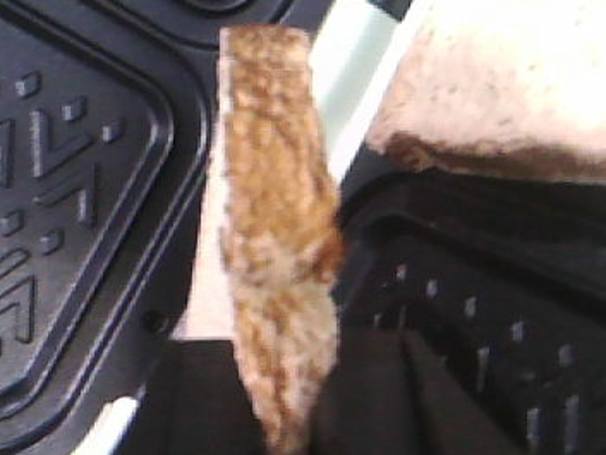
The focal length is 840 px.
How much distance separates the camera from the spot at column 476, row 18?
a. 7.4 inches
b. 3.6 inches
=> a
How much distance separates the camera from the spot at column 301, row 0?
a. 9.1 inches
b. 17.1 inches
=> a
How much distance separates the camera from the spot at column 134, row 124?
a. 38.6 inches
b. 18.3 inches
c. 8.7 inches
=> c
